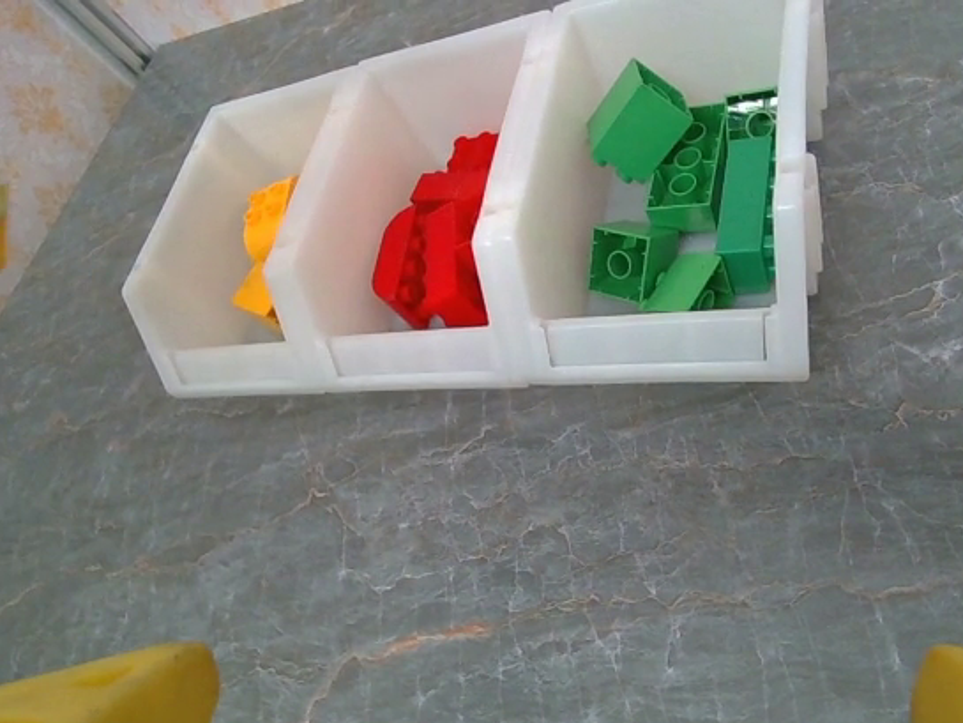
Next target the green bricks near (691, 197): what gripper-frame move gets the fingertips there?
2.3 inches to the right / 1.0 inches up / 10.4 inches forward
